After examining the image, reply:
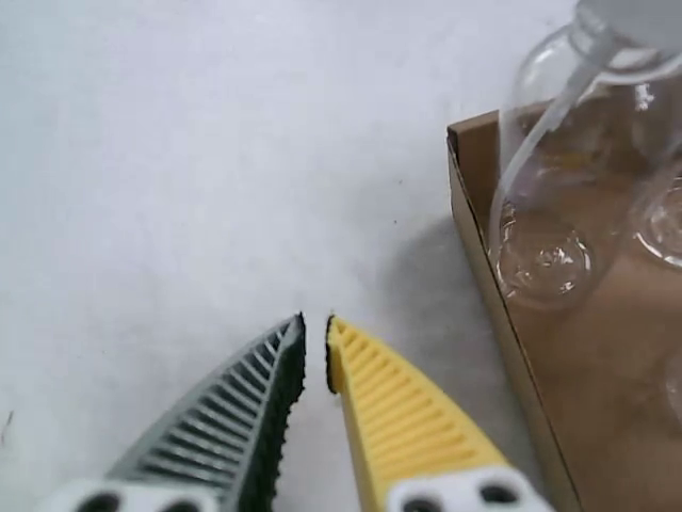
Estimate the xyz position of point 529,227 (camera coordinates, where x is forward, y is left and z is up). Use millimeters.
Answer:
(189, -73, 11)

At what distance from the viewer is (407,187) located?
216 mm

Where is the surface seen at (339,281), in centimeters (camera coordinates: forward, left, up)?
(20.1, 0.1, -1.0)

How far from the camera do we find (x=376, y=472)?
0.278 ft

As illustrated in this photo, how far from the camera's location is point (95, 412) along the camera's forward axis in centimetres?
19.6

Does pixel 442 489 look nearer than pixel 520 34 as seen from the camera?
Yes

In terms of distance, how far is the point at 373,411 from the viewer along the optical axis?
0.327ft

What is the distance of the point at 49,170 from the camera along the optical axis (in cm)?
27.2

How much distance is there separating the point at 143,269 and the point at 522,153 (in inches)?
6.94

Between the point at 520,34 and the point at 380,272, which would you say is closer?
the point at 380,272

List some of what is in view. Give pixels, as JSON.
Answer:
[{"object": "box", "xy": [480, 212]}, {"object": "capped bottle", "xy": [549, 193]}]

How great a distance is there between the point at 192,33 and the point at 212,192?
131mm

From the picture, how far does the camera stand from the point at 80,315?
220mm

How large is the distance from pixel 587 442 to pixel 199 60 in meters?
0.277

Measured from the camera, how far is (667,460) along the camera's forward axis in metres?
0.147

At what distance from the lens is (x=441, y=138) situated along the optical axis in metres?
0.225

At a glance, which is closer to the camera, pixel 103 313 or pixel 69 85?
pixel 103 313

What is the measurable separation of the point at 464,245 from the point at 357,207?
0.167 feet
